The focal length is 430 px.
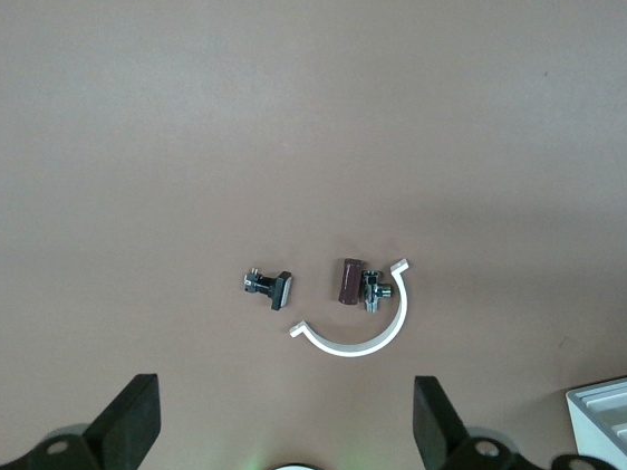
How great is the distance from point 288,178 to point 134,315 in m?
0.317

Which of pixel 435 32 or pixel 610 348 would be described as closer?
pixel 435 32

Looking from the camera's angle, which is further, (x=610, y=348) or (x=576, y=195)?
(x=610, y=348)

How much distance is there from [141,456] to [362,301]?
52.1cm

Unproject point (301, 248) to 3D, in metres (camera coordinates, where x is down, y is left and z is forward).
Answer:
(0.019, 0.017, 0.624)

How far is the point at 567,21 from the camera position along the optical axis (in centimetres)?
54.7

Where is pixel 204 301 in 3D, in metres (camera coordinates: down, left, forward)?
(0.100, 0.163, 0.648)

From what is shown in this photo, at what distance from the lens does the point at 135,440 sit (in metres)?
0.130

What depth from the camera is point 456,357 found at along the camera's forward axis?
2.131 ft

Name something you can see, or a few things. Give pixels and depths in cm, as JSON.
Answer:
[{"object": "dark clip", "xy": [278, 288], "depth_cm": 60.9}]

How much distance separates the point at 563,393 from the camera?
65.4cm

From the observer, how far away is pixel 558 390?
0.654 m

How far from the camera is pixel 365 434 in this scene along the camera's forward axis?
68.4cm

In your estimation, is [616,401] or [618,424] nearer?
[618,424]

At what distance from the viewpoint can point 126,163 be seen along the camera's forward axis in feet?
2.002

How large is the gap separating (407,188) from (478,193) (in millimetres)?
97

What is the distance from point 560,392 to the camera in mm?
654

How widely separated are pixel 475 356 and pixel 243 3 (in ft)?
1.951
